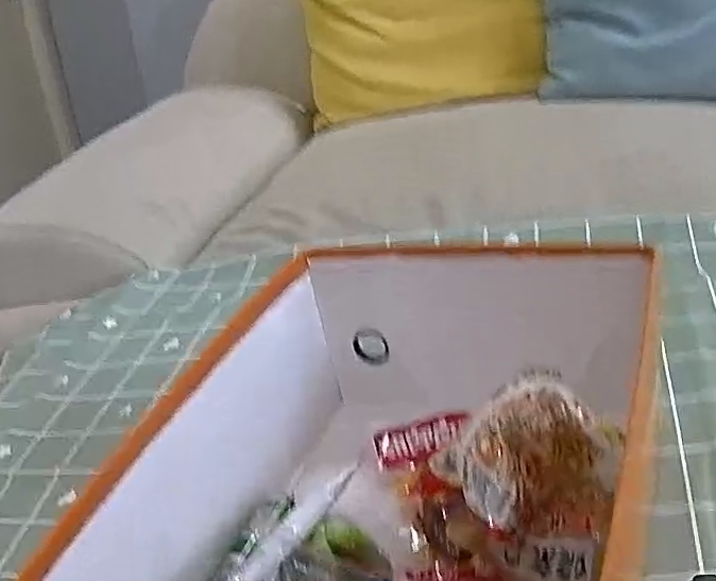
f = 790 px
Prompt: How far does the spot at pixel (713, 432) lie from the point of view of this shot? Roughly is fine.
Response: About 42 centimetres from the camera.

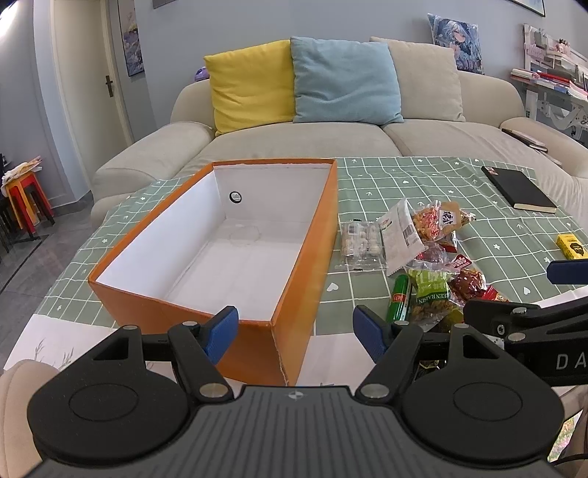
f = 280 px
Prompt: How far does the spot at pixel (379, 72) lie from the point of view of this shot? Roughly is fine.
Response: About 91 centimetres from the camera.

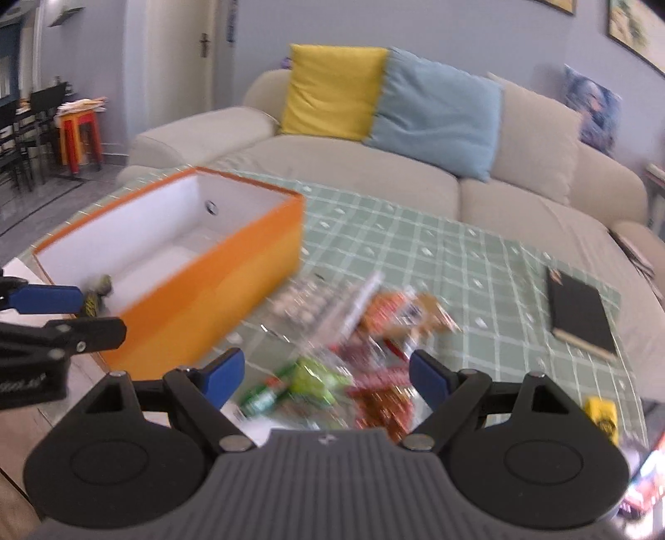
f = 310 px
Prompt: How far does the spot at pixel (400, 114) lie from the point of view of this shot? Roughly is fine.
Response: About 91 centimetres from the camera.

